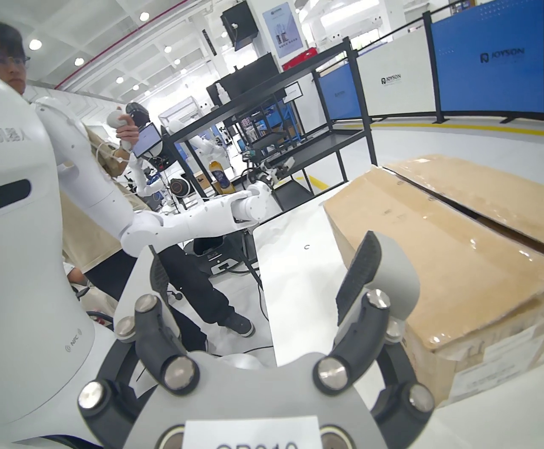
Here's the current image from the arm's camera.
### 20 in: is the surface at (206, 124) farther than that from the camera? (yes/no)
yes

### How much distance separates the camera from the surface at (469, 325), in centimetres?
15.2 cm from the camera.

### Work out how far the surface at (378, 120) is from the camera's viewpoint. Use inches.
Its depth is about 126.8 in.

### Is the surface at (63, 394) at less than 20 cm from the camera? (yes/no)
no

